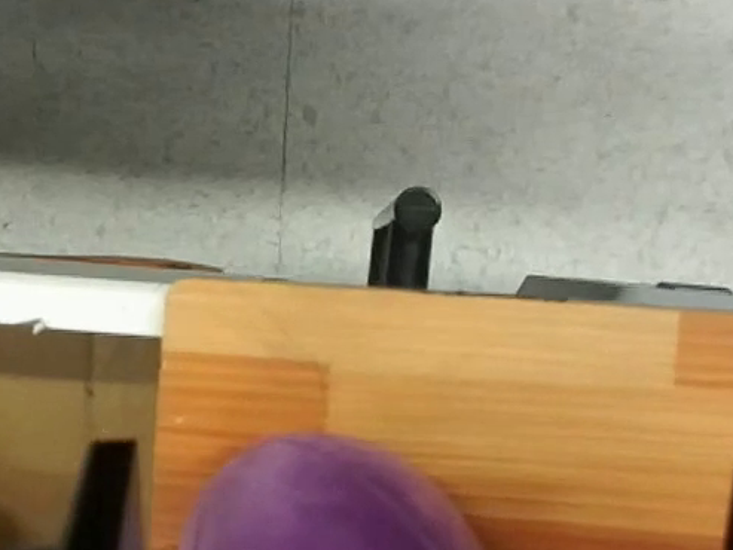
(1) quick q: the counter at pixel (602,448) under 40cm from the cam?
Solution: yes
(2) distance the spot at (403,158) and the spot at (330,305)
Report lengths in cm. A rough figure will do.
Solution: Roughly 60cm in a straight line.
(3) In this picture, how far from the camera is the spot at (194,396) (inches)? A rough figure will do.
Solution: The camera is 9in from the spot at (194,396).
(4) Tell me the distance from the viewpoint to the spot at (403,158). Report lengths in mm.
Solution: Close to 831mm.
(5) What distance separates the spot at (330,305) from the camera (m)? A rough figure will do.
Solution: It's 0.24m away.
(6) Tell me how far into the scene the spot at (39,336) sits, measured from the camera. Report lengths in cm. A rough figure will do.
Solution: The spot at (39,336) sits about 32cm away.
